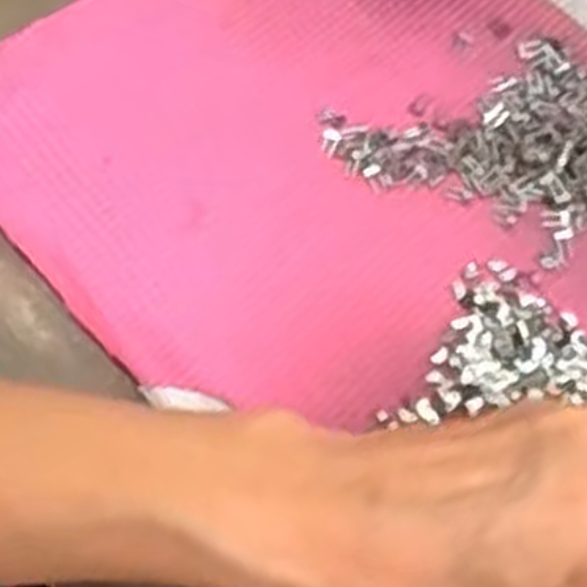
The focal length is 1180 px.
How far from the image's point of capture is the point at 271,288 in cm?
40.8

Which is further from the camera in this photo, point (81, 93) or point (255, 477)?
point (81, 93)

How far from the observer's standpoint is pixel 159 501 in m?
0.307

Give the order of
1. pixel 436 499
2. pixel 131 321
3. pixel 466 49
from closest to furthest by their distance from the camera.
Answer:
pixel 436 499, pixel 131 321, pixel 466 49

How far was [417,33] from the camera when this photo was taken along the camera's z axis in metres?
0.453

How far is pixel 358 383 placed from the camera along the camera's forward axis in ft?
1.293

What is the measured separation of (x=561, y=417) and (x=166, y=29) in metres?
0.231

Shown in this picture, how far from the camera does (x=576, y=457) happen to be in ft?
0.982

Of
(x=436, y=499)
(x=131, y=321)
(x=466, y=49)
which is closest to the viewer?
(x=436, y=499)

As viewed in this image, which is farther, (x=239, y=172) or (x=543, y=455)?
(x=239, y=172)

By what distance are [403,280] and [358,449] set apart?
0.349 feet

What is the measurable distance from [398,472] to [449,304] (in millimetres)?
111

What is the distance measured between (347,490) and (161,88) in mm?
194

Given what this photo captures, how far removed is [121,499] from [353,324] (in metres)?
0.121

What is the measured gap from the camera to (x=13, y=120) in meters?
0.433

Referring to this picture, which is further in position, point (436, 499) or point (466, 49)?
point (466, 49)

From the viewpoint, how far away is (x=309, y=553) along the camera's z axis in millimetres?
301

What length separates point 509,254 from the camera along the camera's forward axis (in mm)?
415

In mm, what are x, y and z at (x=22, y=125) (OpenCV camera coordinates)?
(-98, -62, 433)

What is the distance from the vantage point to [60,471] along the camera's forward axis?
0.313 meters

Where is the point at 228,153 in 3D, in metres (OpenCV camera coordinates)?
(-0.024, -0.051, 0.432)

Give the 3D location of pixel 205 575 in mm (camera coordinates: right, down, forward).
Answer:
(-22, 71, 307)

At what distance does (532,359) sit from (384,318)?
0.171ft
